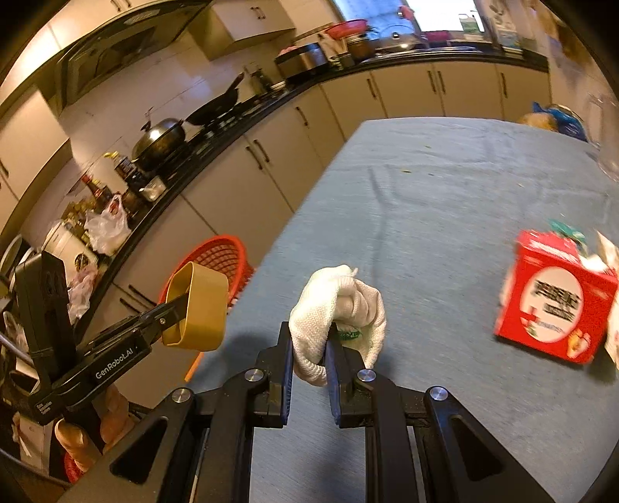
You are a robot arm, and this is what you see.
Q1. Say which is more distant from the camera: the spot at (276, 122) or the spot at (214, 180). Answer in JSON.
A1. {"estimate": "spot at (276, 122)"}

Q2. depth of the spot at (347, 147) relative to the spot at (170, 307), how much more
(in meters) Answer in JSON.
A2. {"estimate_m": 0.242}

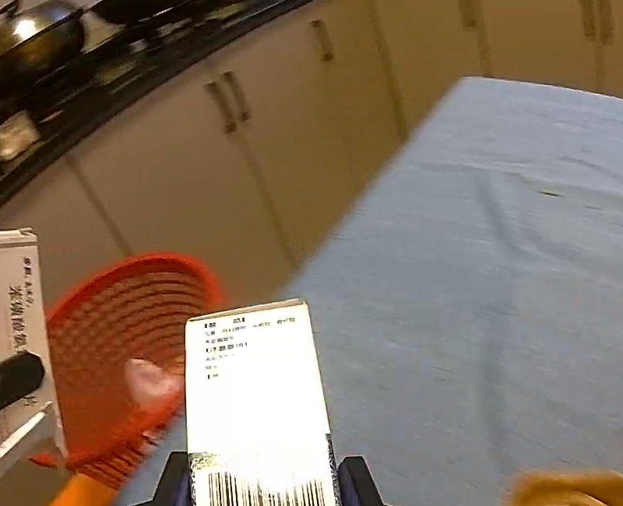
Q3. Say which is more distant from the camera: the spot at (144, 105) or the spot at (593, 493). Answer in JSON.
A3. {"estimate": "spot at (144, 105)"}

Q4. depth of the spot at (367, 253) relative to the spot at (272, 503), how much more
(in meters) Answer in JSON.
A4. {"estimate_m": 0.245}

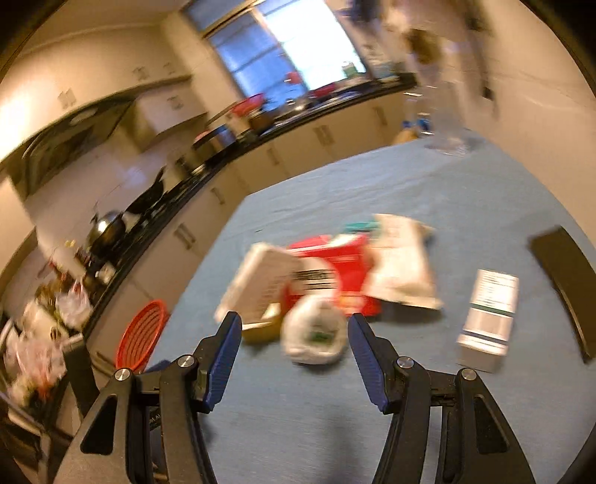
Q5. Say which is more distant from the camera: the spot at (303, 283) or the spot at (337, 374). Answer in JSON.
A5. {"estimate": "spot at (303, 283)"}

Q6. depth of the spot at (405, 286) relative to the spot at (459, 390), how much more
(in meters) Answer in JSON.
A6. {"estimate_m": 0.133}

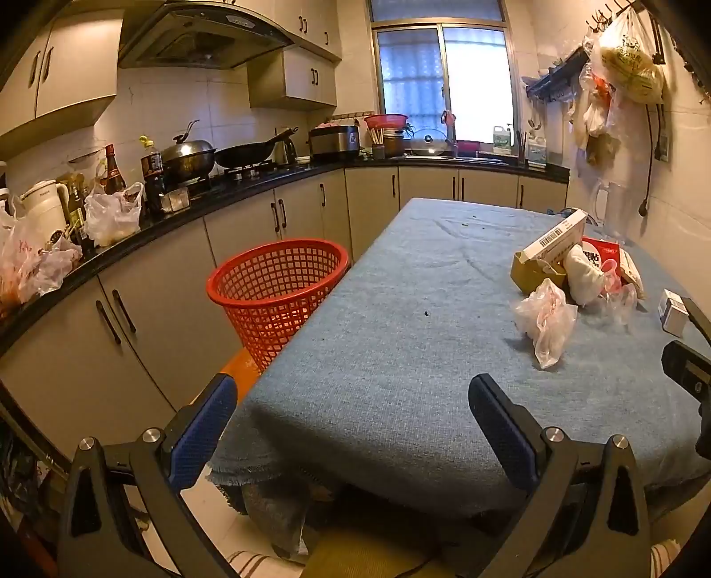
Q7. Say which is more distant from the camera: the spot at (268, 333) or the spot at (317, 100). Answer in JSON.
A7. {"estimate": "spot at (317, 100)"}

